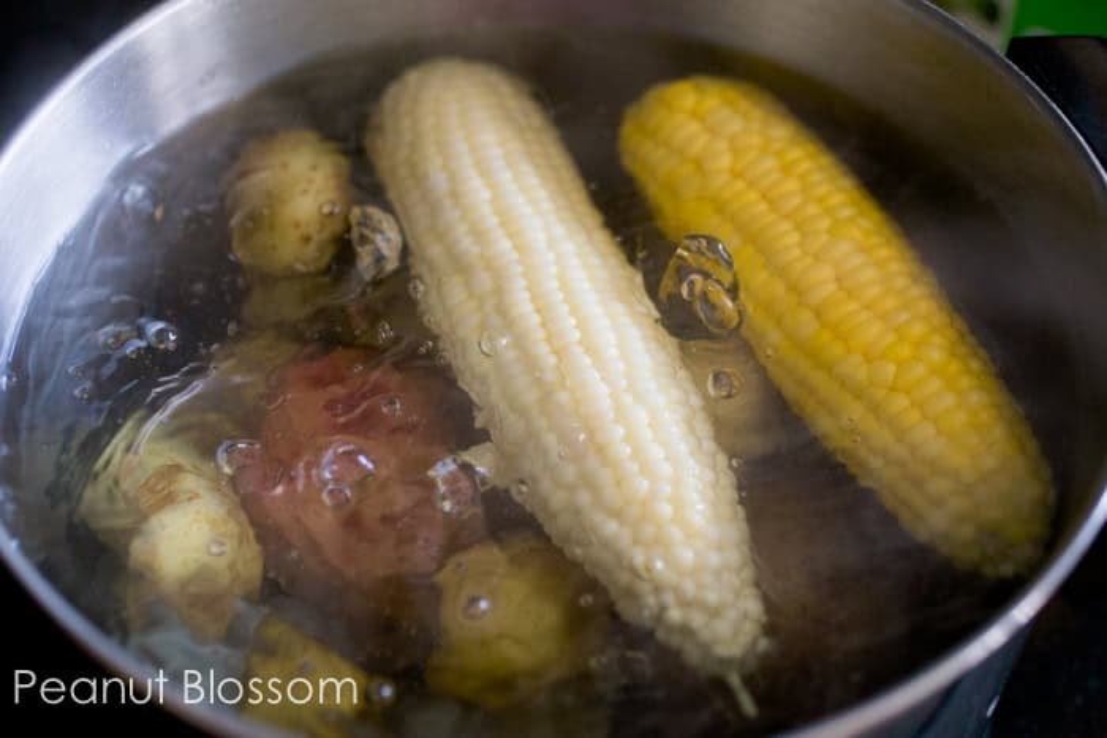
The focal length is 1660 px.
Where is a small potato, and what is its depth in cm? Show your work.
Location: (185, 495)
Edge pixels: (135, 625), (220, 350)
Size in pixels = sqrt((220 - 135)^2 + (625 - 350)^2) = 288 px
True size ≈ 6.4 cm
Distance = focal length * true size / size in pixels = 1660 * 6.4 / 288 = 36.9 cm
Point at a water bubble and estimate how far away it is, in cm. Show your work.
Location: (375, 242)
Edge pixels: (367, 206), (383, 277)
Size in pixels = sqrt((383 - 367)^2 + (277 - 206)^2) = 73 px
True size ≈ 1.8 cm
Distance = focal length * true size / size in pixels = 1660 * 1.8 / 73 = 40.9 cm
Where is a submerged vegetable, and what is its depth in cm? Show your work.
Location: (565, 354)
Edge pixels: (413, 70), (736, 672)
Size in pixels = sqrt((736 - 413)^2 + (672 - 70)^2) = 683 px
True size ≈ 15.4 cm
Distance = focal length * true size / size in pixels = 1660 * 15.4 / 683 = 37.4 cm
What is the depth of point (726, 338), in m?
0.39
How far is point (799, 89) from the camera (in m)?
0.45
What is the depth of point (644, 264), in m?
0.41
